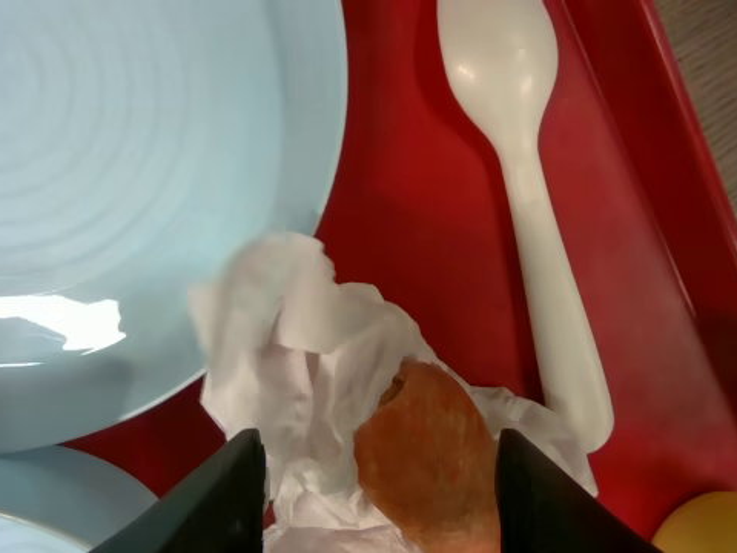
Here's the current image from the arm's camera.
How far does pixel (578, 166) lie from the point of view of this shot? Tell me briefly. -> Around 0.152 m.
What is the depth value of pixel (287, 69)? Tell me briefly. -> The camera is 0.134 m from pixel (287, 69).
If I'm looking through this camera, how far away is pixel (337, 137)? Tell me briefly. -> 0.125 m or so.
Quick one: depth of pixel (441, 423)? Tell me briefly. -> About 0.122 m from the camera.
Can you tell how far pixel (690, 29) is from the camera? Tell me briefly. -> 0.154 m, roughly.
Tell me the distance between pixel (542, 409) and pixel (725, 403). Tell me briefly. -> About 0.078 m, straight-line.
